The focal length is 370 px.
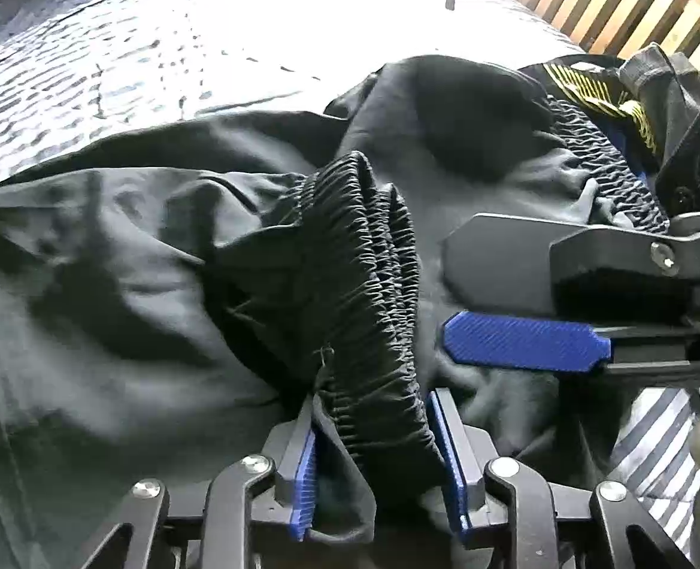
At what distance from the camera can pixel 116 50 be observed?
0.251m

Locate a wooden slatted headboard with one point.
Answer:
(677, 15)

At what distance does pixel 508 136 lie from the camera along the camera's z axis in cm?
20.0

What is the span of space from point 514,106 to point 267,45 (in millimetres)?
218

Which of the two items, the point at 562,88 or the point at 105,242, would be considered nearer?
the point at 105,242

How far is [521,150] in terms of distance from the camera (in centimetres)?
20.2

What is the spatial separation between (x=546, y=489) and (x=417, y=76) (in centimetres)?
20.8

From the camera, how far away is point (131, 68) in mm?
237

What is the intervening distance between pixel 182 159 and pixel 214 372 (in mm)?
107

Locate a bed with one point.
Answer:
(78, 39)

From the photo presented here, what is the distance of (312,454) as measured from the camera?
0.287 feet

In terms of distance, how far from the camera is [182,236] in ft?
0.484

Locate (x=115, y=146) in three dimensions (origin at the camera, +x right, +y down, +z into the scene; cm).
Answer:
(-12.2, -7.1, 15.2)

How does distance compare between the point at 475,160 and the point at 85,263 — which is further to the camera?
the point at 475,160

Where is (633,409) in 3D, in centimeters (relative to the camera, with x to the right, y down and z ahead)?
(17.4, 7.7, 16.8)

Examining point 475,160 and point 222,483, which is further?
point 475,160

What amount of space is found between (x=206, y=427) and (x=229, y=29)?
350 millimetres

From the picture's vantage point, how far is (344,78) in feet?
0.876

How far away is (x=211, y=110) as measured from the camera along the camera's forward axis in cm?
21.8
